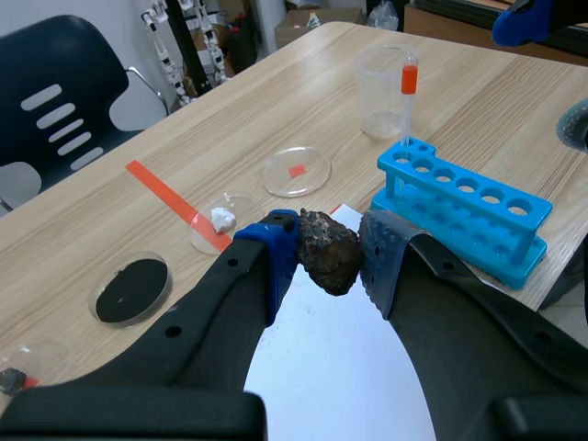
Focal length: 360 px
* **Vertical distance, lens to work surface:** 30.5 centimetres
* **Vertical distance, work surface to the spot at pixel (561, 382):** 23.4 centimetres
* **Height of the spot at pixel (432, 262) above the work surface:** 22.0 centimetres
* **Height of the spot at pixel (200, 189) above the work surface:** 0.0 centimetres
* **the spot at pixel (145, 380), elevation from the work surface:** 24.4 centimetres
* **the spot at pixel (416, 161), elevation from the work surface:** 7.1 centimetres
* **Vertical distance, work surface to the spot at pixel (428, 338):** 20.2 centimetres
